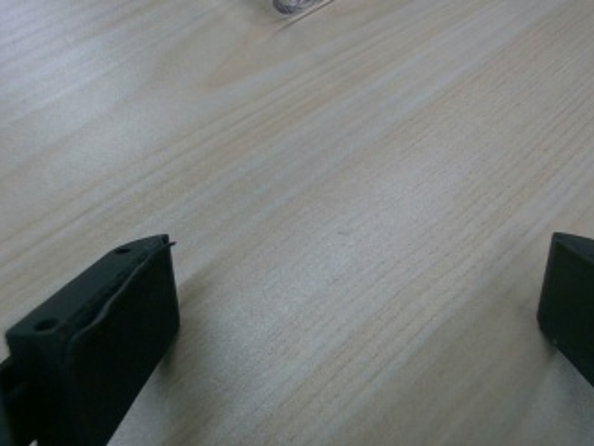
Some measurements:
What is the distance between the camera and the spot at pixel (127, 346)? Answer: 72 millimetres
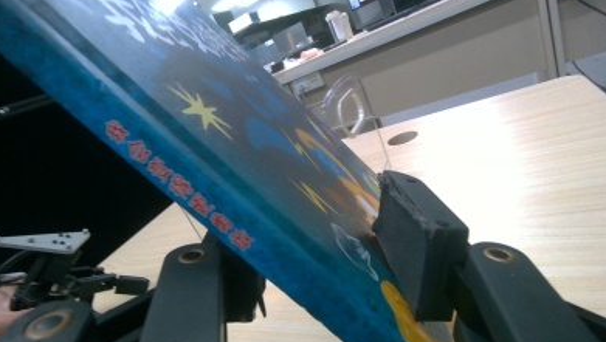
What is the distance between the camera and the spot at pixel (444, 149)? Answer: 464 millimetres
